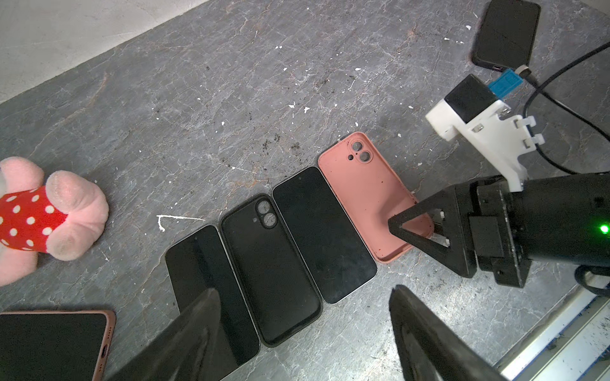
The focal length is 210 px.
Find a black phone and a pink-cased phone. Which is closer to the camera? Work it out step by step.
Black phone: pixel (340, 261), depth ≈ 25.1 cm
Pink-cased phone: pixel (371, 192), depth ≈ 27.8 cm
Depths: 25.1 < 27.8
Answer: black phone
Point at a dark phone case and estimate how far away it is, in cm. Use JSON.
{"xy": [505, 36], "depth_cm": 34.4}
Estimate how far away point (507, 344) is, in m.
0.213
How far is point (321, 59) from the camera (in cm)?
36.9
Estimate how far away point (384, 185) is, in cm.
27.9
